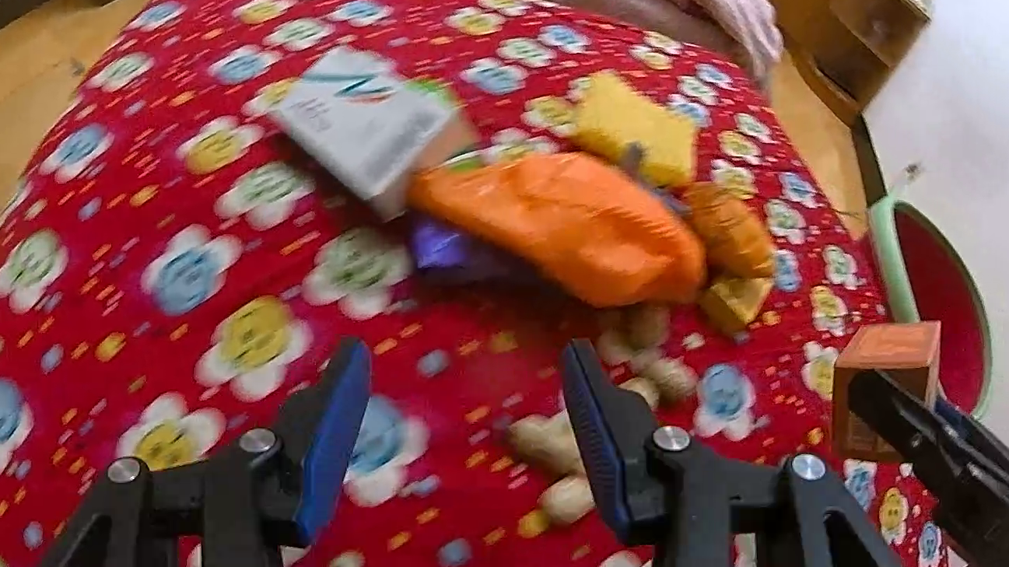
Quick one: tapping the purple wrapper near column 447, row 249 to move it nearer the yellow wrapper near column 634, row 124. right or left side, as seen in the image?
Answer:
Left
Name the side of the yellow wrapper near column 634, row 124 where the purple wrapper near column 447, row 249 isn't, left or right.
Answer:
Right
